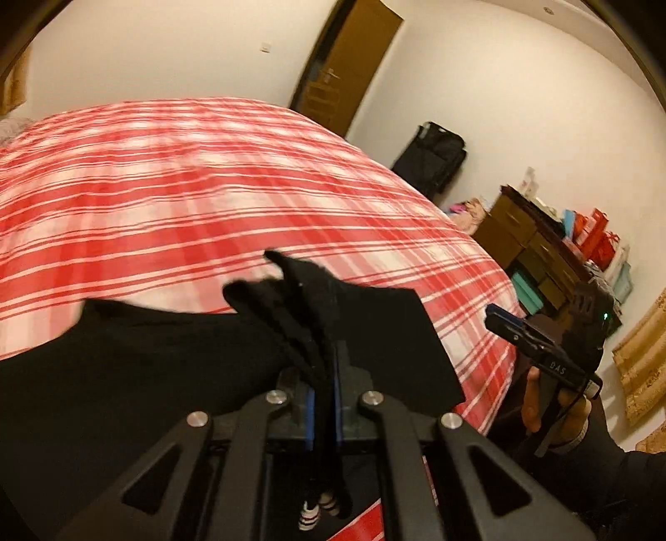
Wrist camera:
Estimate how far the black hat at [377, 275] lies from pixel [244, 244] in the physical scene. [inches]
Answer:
no black hat in view
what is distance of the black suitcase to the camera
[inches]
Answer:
76.0 inches
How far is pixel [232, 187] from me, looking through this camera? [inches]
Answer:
15.2 inches
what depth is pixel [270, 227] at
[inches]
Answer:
13.7 inches
